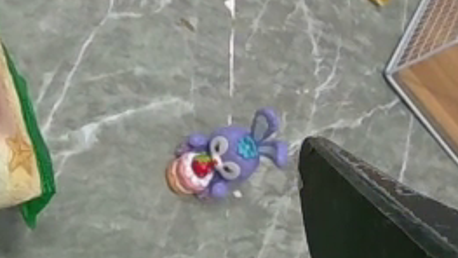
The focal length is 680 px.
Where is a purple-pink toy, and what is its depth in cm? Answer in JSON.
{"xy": [216, 161], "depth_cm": 43.9}
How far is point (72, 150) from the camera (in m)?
0.43
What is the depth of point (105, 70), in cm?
46.8
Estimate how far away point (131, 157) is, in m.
0.45
